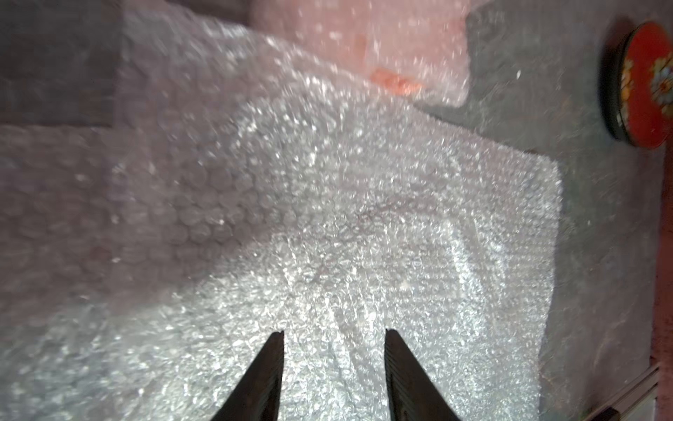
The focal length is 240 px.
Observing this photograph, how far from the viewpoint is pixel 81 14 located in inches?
4.41

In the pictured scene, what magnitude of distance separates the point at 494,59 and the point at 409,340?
0.866ft

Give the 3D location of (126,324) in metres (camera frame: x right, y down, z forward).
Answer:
(-0.110, 0.057, 0.124)

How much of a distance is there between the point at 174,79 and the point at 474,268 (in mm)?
277

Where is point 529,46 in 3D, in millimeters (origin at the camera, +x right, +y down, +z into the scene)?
(211, -163, 254)

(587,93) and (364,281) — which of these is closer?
(364,281)

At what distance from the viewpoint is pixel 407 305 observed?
20.1cm

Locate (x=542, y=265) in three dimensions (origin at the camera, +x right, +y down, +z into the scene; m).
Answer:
(0.250, 0.064, 0.283)

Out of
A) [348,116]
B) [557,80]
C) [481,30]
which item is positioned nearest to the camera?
[348,116]

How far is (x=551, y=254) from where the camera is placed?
0.291 meters

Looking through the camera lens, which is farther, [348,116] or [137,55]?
[348,116]

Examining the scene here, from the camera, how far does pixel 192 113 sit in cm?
13.2

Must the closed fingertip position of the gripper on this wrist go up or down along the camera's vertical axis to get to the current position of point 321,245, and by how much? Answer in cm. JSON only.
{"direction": "up", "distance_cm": 2.6}

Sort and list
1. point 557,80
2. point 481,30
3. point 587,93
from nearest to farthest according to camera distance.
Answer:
1. point 481,30
2. point 557,80
3. point 587,93

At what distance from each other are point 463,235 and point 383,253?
93 mm

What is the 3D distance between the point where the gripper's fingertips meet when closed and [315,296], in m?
0.073

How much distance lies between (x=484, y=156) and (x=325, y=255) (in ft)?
0.609

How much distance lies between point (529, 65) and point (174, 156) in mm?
348

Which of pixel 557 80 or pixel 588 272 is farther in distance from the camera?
pixel 588 272

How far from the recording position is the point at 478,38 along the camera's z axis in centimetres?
22.2

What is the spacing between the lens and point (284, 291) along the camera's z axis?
0.158 m

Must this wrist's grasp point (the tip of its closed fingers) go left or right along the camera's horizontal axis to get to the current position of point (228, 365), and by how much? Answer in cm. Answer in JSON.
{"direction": "left", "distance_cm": 6.5}

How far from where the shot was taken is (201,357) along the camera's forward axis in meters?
0.138

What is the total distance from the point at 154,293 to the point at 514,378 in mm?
363

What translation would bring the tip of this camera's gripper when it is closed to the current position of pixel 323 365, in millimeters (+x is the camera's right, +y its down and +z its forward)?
(-8, 56, 76)

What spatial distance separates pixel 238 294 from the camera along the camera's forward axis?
14.5 centimetres

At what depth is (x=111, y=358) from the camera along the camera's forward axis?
12.2 centimetres
